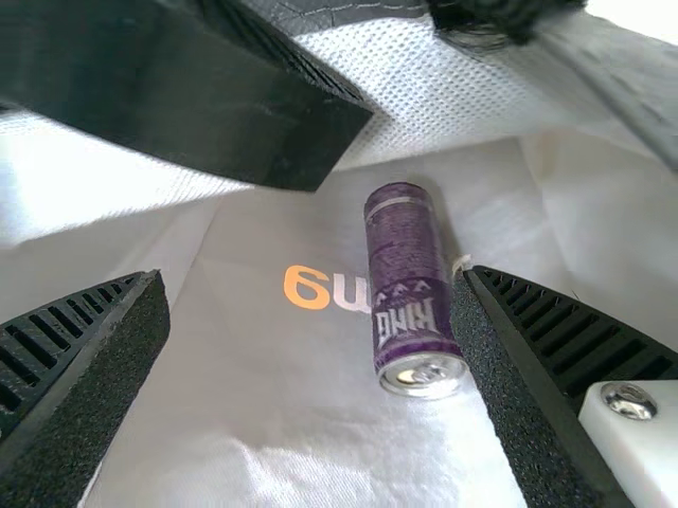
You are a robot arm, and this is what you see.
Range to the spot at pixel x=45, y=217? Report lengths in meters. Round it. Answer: 0.12 meters
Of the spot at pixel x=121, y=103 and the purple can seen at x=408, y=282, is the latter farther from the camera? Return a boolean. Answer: true
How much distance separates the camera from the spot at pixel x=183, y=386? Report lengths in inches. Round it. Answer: 8 inches
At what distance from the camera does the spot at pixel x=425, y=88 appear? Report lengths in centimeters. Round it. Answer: 9 centimeters
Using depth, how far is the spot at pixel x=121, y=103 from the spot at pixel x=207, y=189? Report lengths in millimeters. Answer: 48 millimeters
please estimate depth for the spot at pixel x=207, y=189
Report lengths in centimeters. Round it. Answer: 11 centimeters
